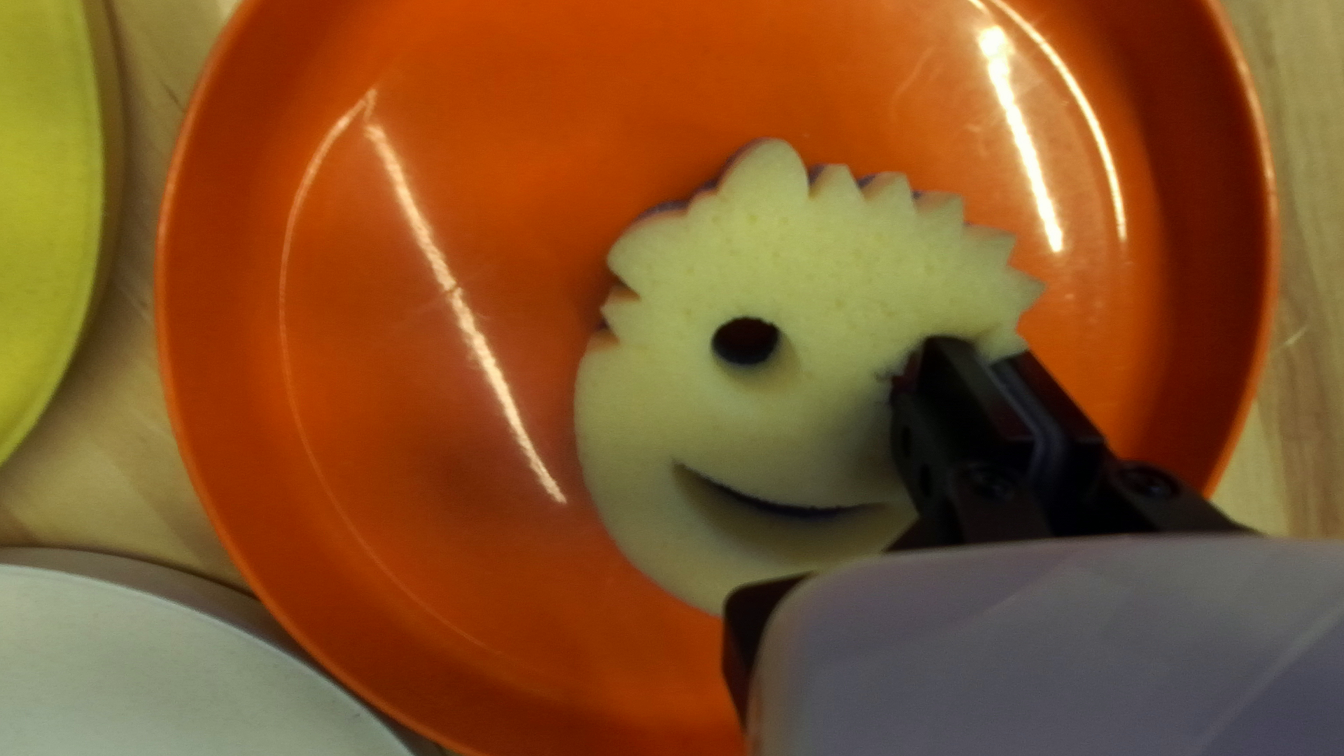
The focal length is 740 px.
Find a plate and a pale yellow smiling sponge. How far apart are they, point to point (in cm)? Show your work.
Plate: at (431, 145), depth ≈ 17.3 cm
Pale yellow smiling sponge: at (735, 455), depth ≈ 16.1 cm
Gap across the image ≈ 10.0 cm
Depth gap = 17.3 − 16.1 = 1.2 cm
Distance = √(gap across the image² + depth gap²) = √(10.0² + 1.2²) = 10.1 cm
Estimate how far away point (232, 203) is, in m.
0.170
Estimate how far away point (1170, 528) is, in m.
0.100
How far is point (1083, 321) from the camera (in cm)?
18.8
